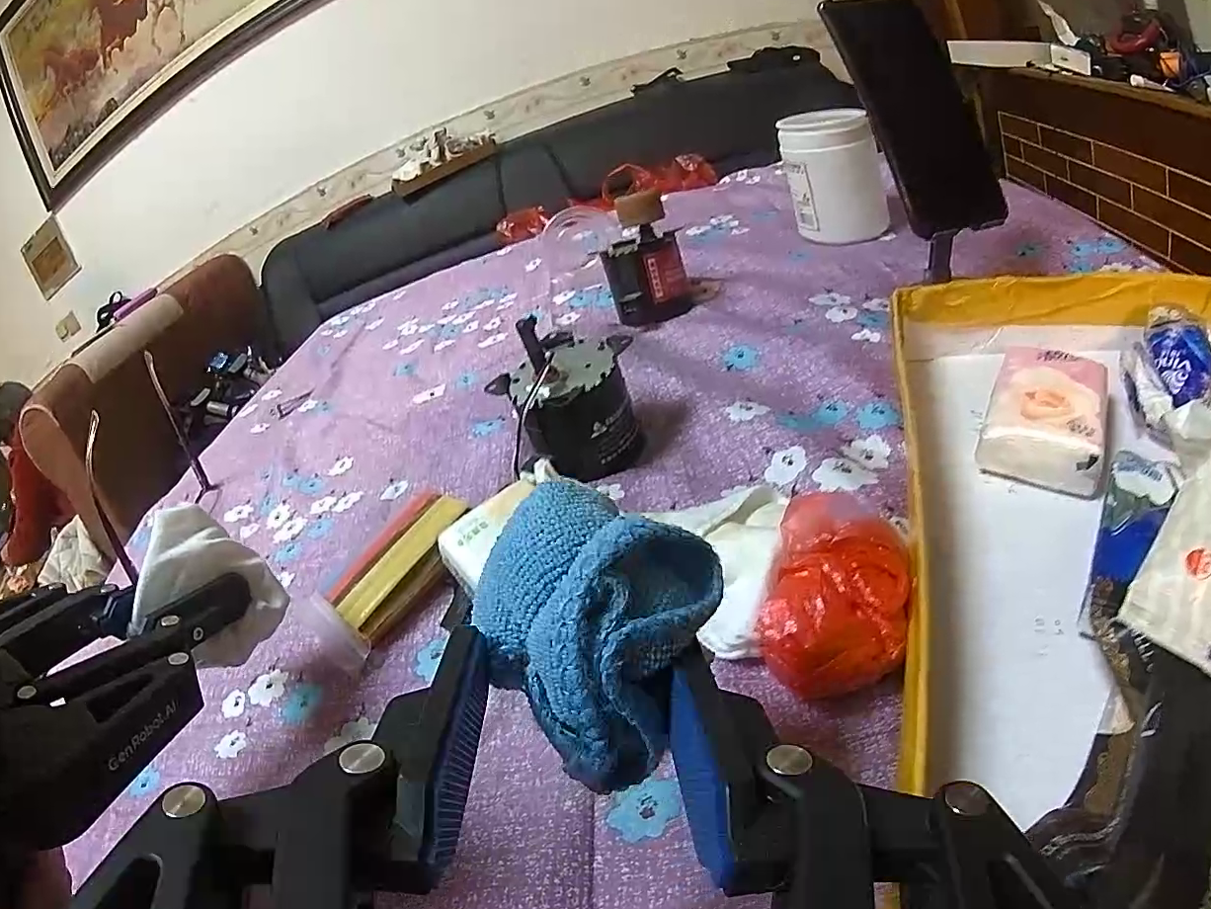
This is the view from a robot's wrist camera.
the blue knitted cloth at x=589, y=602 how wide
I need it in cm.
4.0 cm, roughly.

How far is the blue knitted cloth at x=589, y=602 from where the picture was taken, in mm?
Estimated at 106 mm.

